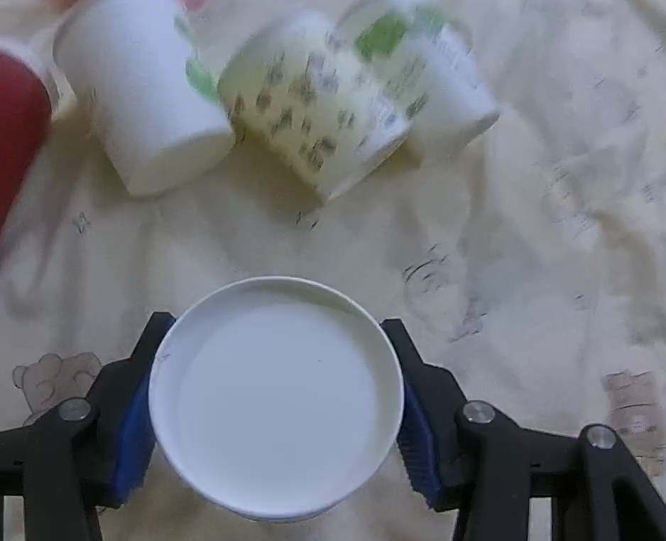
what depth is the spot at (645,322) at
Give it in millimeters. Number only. 230
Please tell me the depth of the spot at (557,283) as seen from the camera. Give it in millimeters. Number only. 227
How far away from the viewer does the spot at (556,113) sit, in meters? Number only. 0.273
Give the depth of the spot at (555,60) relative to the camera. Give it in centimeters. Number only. 28.8
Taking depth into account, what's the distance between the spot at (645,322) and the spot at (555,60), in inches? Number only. 8.2
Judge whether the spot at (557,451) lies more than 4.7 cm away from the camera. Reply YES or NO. YES
